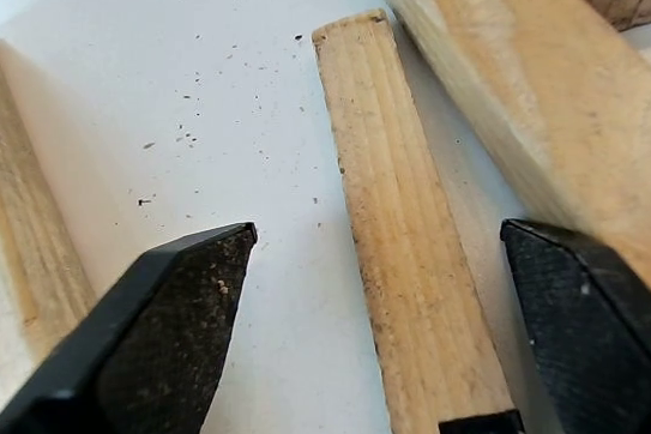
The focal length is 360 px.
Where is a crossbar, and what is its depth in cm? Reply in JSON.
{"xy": [399, 257], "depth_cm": 8.8}
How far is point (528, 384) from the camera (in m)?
0.088
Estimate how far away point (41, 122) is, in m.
0.130
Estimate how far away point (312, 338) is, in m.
0.090
